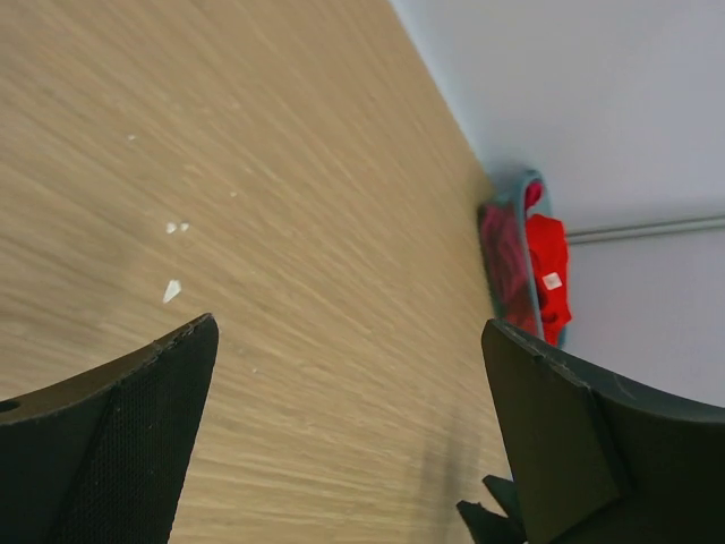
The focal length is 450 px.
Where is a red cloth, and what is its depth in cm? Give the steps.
Position in the image: (547, 248)
Opposite edges: (542, 215), (562, 329)
Size in pixels = sqrt((562 - 542)^2 + (329 - 215)^2) = 116 px
Actual size: about 20.7 cm
Distance = focal length * actual size / size in pixels = 450 * 20.7 / 116 = 80.3 cm
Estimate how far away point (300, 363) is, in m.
0.382
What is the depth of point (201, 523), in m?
0.290
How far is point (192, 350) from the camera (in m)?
0.127
